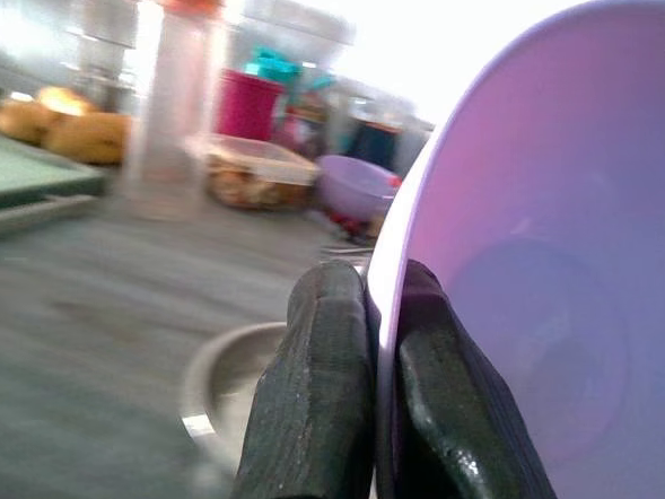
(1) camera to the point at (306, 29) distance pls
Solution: 31.3in.
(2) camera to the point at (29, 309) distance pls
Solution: 11.0in.
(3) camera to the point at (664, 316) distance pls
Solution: 5.6in.
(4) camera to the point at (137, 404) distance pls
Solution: 9.1in.
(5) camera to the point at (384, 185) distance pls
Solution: 26.7in.
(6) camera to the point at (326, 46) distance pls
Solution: 31.2in.
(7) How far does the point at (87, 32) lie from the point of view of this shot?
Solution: 31.3in.
